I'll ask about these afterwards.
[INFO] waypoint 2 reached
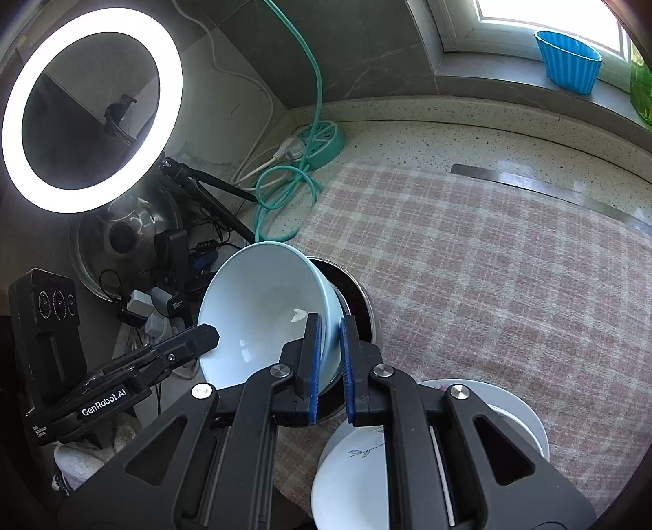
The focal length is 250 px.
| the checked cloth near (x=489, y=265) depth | 20.2 cm |
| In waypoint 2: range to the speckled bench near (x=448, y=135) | 32.9 cm |
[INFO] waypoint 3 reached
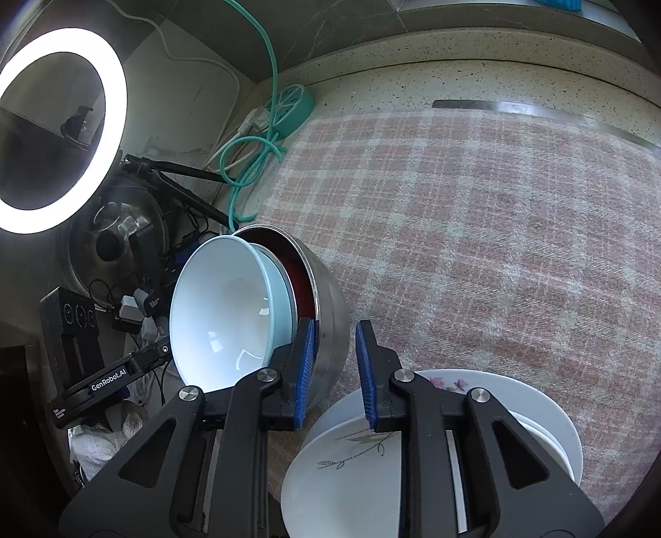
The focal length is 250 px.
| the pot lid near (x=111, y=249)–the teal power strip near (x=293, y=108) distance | 46.6 cm |
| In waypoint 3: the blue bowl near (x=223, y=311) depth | 17.5 cm |
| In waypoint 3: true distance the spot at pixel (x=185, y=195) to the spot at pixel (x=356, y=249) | 27.0 cm |
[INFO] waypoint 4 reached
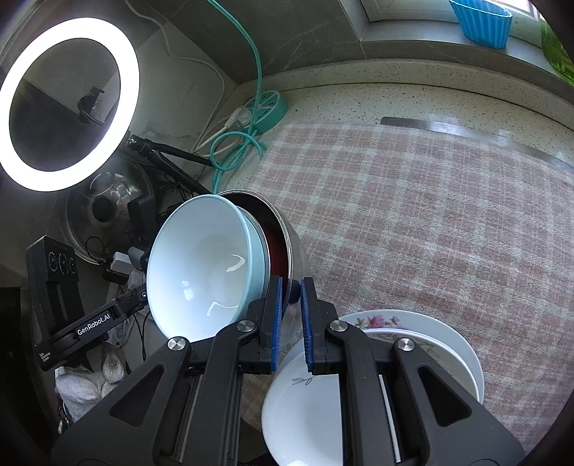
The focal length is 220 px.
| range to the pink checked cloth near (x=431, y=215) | 18.5 cm |
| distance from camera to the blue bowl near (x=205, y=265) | 17.5 cm |
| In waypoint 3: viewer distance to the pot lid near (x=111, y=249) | 39.5 cm |
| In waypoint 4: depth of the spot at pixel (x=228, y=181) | 42.1 cm |
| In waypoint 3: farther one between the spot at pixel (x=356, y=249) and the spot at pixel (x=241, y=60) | the spot at pixel (x=241, y=60) |
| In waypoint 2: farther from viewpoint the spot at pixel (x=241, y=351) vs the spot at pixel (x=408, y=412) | the spot at pixel (x=241, y=351) |
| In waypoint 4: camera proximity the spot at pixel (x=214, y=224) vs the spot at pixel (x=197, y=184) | the spot at pixel (x=214, y=224) |
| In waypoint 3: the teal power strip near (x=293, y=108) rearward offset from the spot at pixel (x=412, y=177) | 15.0 cm |
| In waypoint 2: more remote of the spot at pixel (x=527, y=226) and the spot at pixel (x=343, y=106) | the spot at pixel (x=343, y=106) |
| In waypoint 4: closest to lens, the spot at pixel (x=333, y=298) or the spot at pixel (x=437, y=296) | the spot at pixel (x=437, y=296) |
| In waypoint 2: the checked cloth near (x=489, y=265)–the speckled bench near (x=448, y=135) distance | 23.9 cm |
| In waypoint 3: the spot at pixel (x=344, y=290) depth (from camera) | 19.9 cm |
